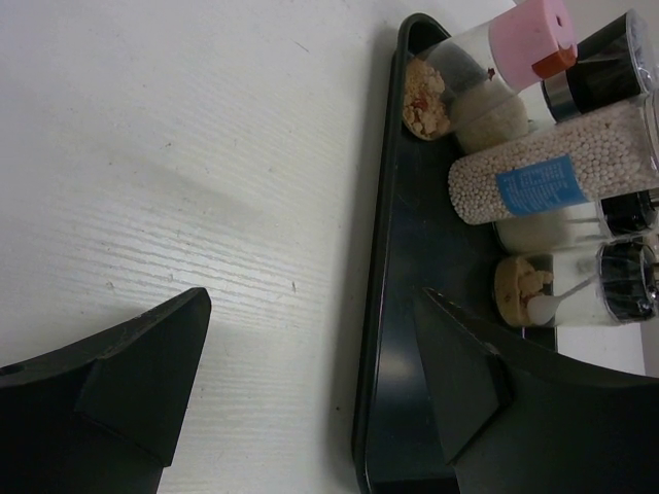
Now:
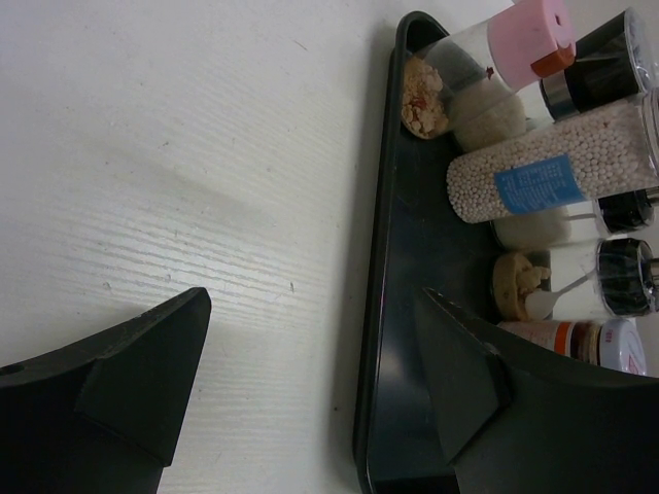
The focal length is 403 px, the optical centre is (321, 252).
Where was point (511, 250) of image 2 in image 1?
[513, 253]
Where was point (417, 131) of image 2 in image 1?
[419, 132]
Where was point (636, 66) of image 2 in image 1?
[638, 67]
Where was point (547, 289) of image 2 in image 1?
[549, 293]
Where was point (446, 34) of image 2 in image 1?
[447, 36]
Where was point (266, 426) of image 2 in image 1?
[267, 425]
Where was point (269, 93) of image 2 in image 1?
[271, 94]
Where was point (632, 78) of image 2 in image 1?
[634, 79]
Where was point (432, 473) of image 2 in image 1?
[433, 474]
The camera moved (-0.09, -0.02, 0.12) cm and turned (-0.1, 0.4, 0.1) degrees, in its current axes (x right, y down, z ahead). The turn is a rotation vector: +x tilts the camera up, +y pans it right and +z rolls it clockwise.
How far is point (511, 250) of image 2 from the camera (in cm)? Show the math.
In image 1: (513, 253)
Lens distortion: small
Corrected for the turn = (513, 253) rotated by (0.1, -0.4, -0.1) degrees = (510, 252)
Disparity in y = 252 − 250 = 2 px, too small to triangulate
Estimated depth ≈ 36.6 cm
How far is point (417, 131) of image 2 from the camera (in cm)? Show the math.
In image 1: (419, 132)
Lens distortion: small
Corrected for the turn = (419, 132) rotated by (0.1, -0.4, -0.1) degrees = (416, 131)
Disparity in x = 416 − 417 = -1 px, too small to triangulate
Estimated depth ≈ 30.1 cm
